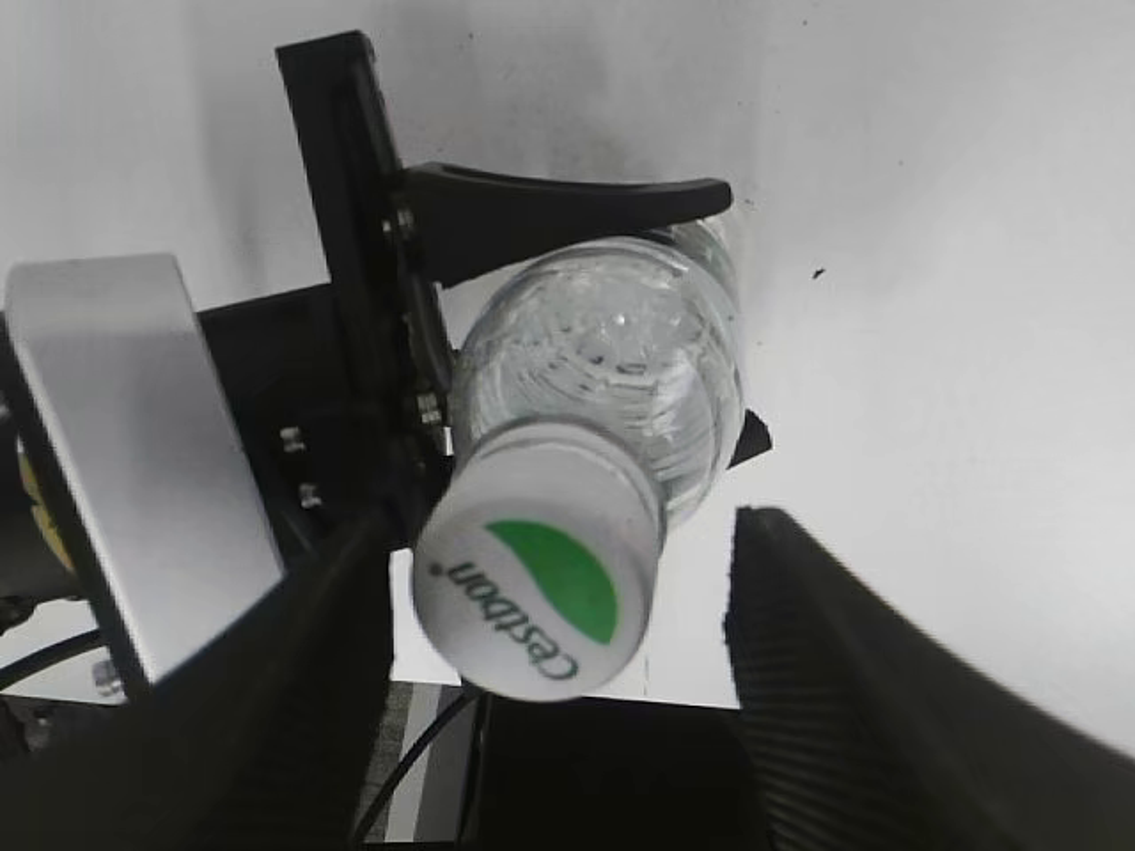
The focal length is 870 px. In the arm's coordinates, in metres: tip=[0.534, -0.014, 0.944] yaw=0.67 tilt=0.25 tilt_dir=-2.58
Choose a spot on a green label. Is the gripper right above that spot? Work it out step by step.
Green label: pixel (570, 575)
Going straight down, the gripper lands at: (563, 575)
Offset right in the image ≈ 0.003 m
Offset up in the image ≈ 0.007 m
Image right, in the arm's axes = (cos(yaw), sin(yaw)) = (cos(0.67), sin(0.67)) = (0.784, 0.621)
Image up, in the arm's axes = (-sin(yaw), cos(yaw)) = (-0.621, 0.784)
Move = offset right · image right + offset up · image up = 0.003 · (0.784, 0.621) + 0.007 · (-0.621, 0.784) = (-0.002, 0.007) m
New position = tip + move = (0.534, -0.014) + (-0.002, 0.007) = (0.532, -0.007) m
Length of the move = √((-0.002)² + 0.007²) = 0.007 m
Lined up (within 0.02 m)? 0.007 < 0.02, so yes
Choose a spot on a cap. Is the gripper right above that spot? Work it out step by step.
Cap: pixel (538, 550)
Going straight down, the gripper lands at: (563, 575)
Offset right in the image ≈ -0.001 m
Offset up in the image ≈ 0.010 m
Image right, in the arm's axes = (cos(yaw), sin(yaw)) = (cos(0.67), sin(0.67)) = (0.784, 0.621)
Image up, in the arm's axes = (-sin(yaw), cos(yaw)) = (-0.621, 0.784)
Move = offset right · image right + offset up · image up = -0.001 · (0.784, 0.621) + 0.010 · (-0.621, 0.784) = (-0.007, 0.007) m
New position = tip + move = (0.534, -0.014) + (-0.007, 0.007) = (0.527, -0.007) m
Length of the move = √((-0.007)² + 0.007²) = 0.010 m
Lined up (within 0.02 m)? 0.010 < 0.02, so yes
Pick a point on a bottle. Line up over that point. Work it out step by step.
Bottle: pixel (586, 320)
Going straight down, the gripper lands at: (563, 575)
Offset right in the image ≈ -0.009 m, after correcting for the viewing angle (in raw pixels, the point is right of the landing spot)
Offset up in the image ≈ 0.018 m
Image right, in the arm's axes = (cos(yaw), sin(yaw)) = (cos(0.67), sin(0.67)) = (0.784, 0.621)
Image up, in the arm's axes = (-sin(yaw), cos(yaw)) = (-0.621, 0.784)
Move = offset right · image right + offset up · image up = -0.009 · (0.784, 0.621) + 0.018 · (-0.621, 0.784) = (-0.018, 0.009) m
New position = tip + move = (0.534, -0.014) + (-0.018, 0.009) = (0.516, -0.005) m
Length of the move = √((-0.018)² + 0.009²) = 0.02012 m
Lined up to begin with (within 0.02 m)? 0.02012 ≥ 0.02, so no
